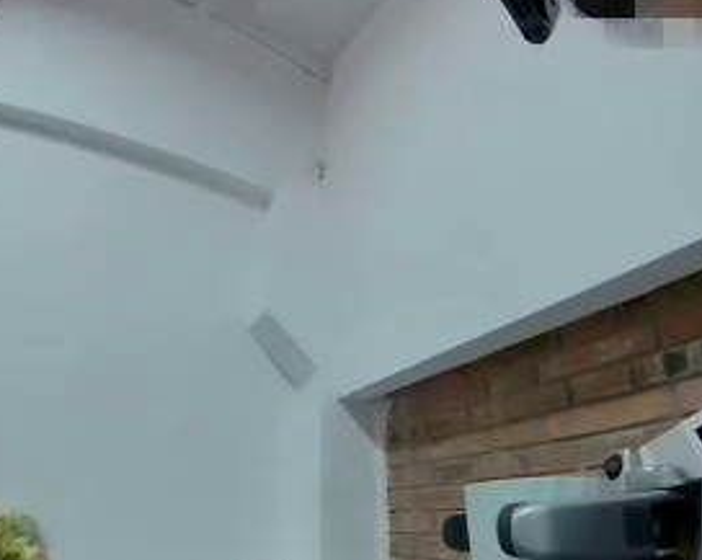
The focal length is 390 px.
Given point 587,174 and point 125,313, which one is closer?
point 587,174

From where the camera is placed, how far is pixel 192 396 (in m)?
0.934

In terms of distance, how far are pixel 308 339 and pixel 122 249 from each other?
0.577m

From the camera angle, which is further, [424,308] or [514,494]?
[424,308]

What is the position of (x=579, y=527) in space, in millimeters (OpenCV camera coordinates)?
(101, 101, 130)

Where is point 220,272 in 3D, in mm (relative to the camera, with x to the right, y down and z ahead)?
(-391, -33, 1165)

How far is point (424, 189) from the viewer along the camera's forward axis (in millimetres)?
996

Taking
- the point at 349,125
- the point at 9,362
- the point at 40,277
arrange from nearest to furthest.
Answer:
the point at 9,362, the point at 40,277, the point at 349,125

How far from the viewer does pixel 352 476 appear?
35.65 inches

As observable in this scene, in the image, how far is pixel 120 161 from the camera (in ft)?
3.746

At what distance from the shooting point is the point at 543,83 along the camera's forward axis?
2.610 feet

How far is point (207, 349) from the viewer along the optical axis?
1.023m

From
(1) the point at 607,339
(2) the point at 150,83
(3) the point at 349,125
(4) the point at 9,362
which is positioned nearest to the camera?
(1) the point at 607,339

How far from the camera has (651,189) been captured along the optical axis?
1.747ft

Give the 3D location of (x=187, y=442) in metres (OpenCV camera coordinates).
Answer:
(-0.416, 0.389, 0.866)

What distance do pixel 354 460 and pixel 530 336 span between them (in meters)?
0.539

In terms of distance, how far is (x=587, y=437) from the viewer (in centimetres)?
57.4

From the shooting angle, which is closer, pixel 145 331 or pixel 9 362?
pixel 9 362

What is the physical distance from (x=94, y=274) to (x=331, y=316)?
0.656 m

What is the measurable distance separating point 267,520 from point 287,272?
689mm

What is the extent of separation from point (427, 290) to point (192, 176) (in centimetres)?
86.6

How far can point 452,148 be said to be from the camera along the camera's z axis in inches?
37.99

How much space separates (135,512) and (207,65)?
5.133 feet
